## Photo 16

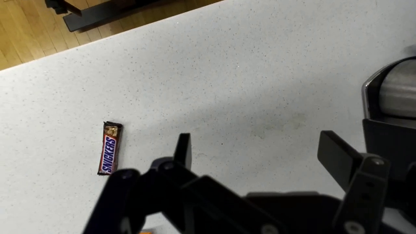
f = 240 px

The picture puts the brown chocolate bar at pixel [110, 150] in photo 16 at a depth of 18.6 inches.
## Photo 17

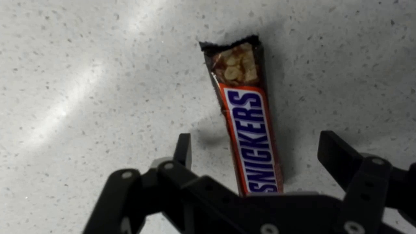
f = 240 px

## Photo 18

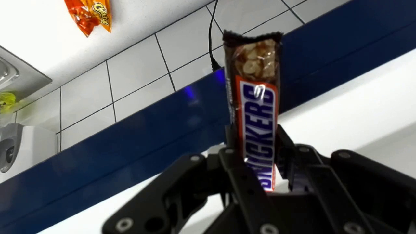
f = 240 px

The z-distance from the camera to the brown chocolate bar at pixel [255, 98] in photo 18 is 5.3 inches.
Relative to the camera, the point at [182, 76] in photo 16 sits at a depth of 19.1 inches.
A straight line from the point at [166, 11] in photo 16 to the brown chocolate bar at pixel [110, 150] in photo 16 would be 39.2 inches long.
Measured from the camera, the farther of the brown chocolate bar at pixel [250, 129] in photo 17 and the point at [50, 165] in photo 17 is the point at [50, 165] in photo 17.
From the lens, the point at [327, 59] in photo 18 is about 7.9 inches away.
